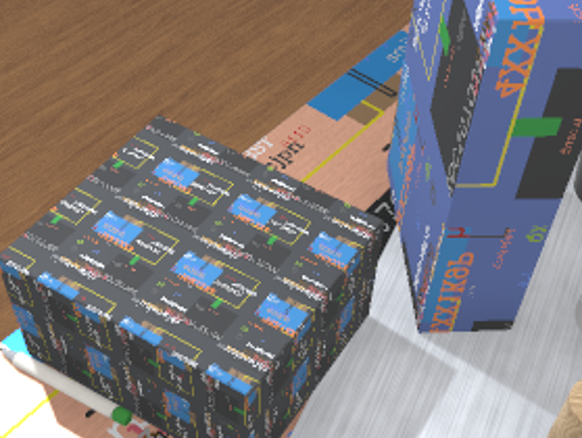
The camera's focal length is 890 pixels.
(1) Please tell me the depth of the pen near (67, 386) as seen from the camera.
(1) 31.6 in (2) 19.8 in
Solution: (2)
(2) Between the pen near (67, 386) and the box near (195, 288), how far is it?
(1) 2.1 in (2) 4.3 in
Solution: (2)
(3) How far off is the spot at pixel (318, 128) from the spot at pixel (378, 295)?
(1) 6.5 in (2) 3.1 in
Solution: (1)
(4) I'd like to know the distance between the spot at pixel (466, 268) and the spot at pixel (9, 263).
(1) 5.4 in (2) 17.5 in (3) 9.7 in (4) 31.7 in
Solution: (3)
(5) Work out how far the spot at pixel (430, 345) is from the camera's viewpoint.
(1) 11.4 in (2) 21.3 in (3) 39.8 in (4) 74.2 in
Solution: (2)
